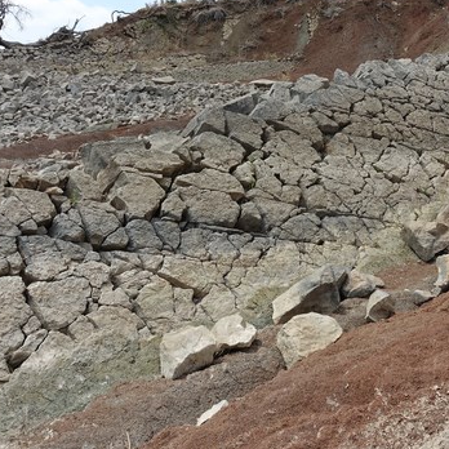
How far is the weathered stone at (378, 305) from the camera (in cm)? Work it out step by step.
Edges: (377, 289), (377, 321)
Physical size ≈ 27.8 cm
Size in pixels = 321 − 289 = 32 px
Focal length ≈ 630 px
Depth = focal length × physical size ÷ size in pixels = 630 × 27.8 ÷ 32 = 547.3 cm
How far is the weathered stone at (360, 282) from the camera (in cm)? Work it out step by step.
Edges: (343, 284), (385, 284)
Physical size ≈ 38.8 cm
Size in pixels = 385 − 343 = 42 px
Depth = focal length × physical size ÷ size in pixels = 630 × 38.8 ÷ 42 = 582.0 cm
